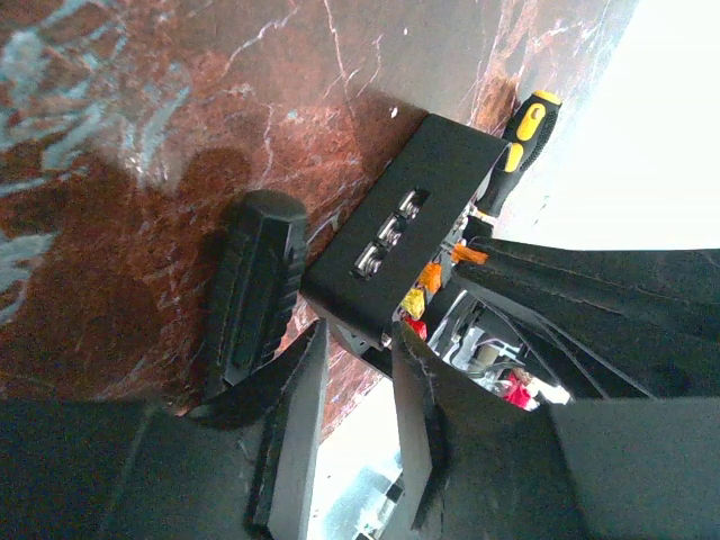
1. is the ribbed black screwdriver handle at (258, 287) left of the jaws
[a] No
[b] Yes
[b] Yes
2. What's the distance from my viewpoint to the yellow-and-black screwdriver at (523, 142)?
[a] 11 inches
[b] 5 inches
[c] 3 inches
[a] 11 inches
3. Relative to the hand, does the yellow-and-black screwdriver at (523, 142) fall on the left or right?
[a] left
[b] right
[b] right
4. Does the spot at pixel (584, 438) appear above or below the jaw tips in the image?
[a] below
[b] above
[a] below
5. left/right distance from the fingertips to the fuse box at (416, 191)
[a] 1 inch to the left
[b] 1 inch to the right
[b] 1 inch to the right
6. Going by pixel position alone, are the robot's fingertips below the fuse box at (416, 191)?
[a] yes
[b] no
[a] yes
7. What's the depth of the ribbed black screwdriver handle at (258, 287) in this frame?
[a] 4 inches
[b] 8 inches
[a] 4 inches
